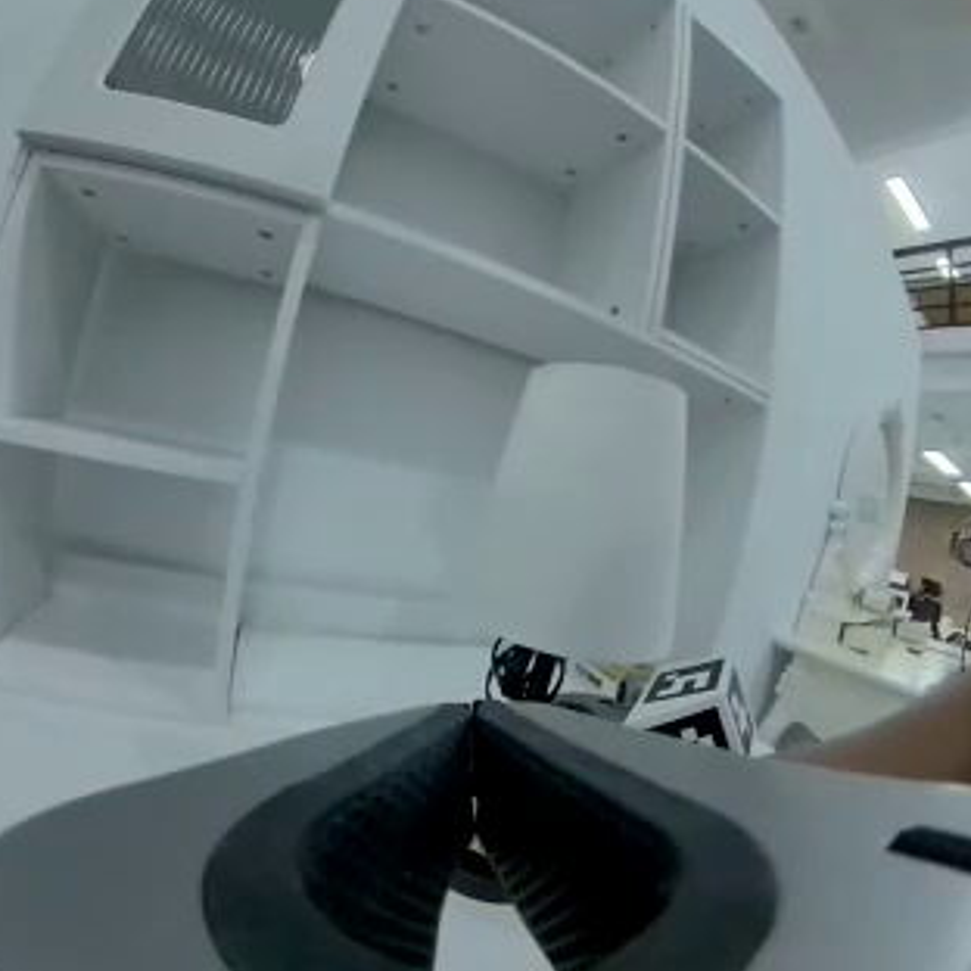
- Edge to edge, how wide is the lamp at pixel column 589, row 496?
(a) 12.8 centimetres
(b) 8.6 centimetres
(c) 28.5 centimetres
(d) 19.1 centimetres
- (a)
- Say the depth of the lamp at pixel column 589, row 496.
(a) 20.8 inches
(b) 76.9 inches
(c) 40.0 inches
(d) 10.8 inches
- (d)
